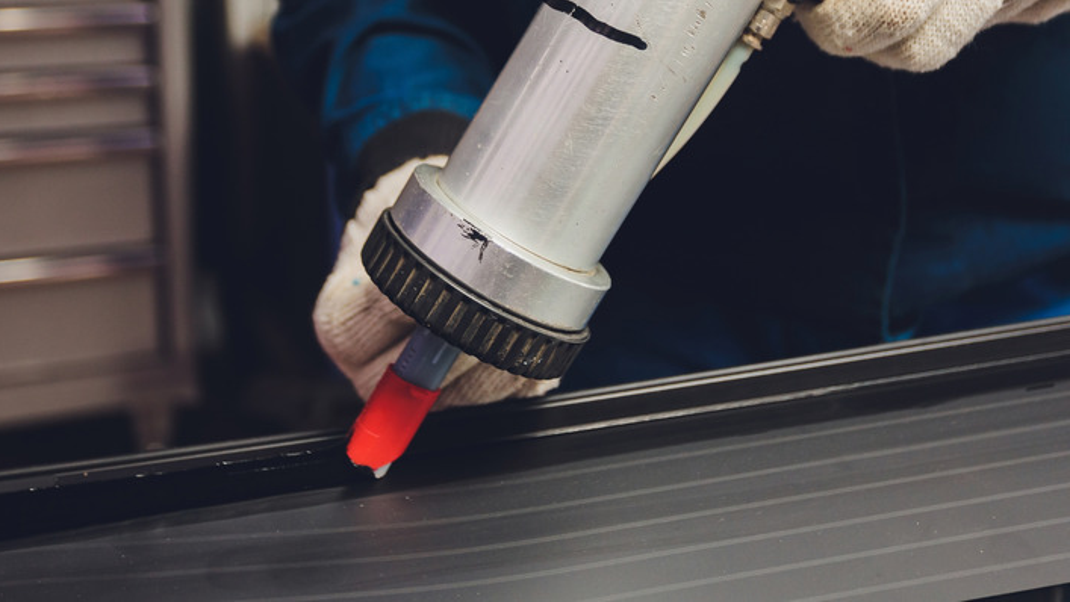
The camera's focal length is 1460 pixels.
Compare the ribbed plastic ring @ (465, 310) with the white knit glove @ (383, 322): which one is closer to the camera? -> ribbed plastic ring
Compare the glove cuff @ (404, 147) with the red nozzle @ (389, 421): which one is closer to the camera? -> red nozzle
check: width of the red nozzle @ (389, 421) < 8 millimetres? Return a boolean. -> False
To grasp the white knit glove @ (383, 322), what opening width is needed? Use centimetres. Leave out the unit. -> 9.3
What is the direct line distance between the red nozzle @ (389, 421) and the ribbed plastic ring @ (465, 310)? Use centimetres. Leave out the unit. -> 6.7
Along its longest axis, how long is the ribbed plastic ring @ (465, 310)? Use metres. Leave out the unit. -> 0.077
